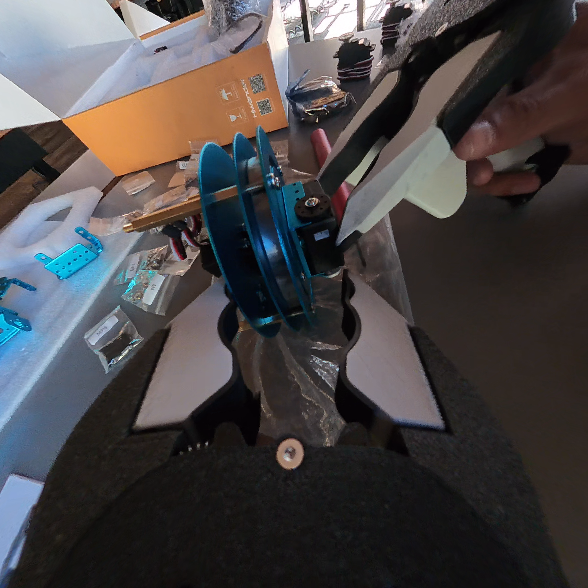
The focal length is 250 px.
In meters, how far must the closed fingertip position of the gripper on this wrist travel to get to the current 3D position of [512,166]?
0.158

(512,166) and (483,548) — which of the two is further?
(512,166)

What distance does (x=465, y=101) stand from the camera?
96 millimetres

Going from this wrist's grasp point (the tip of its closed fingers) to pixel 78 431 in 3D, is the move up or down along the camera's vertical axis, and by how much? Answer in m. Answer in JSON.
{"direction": "down", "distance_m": 0.047}

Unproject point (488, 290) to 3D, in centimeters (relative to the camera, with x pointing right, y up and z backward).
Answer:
(13.4, 0.2, -17.1)

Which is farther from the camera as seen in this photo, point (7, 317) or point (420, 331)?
point (7, 317)

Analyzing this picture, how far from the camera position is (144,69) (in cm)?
44.9

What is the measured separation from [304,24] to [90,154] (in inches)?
97.64

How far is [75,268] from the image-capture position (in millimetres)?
281

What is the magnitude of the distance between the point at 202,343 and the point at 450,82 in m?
0.146

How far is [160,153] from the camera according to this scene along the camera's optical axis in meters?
0.362

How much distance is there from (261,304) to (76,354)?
0.220 metres

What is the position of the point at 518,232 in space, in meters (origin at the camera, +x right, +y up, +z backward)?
(0.170, 0.047, -0.186)

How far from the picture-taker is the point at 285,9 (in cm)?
311.0

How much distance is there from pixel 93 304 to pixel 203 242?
202mm

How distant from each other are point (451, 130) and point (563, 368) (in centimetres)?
14.6

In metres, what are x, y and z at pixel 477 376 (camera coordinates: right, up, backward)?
(0.110, -0.050, -0.148)

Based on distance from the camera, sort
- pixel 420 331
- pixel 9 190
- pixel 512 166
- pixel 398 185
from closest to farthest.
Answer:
pixel 420 331, pixel 398 185, pixel 512 166, pixel 9 190

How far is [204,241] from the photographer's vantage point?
0.140 meters

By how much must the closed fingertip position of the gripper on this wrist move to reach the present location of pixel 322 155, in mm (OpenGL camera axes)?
(31, 136, -114)

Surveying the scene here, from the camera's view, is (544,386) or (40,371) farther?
(40,371)

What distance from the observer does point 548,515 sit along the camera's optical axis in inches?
4.51

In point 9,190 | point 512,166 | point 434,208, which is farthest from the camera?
point 9,190

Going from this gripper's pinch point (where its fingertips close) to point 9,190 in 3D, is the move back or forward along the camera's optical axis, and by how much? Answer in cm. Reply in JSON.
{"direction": "forward", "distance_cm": 218.5}

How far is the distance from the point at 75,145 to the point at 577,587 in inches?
158.59

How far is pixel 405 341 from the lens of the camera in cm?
8.5

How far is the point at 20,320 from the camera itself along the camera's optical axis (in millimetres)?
253
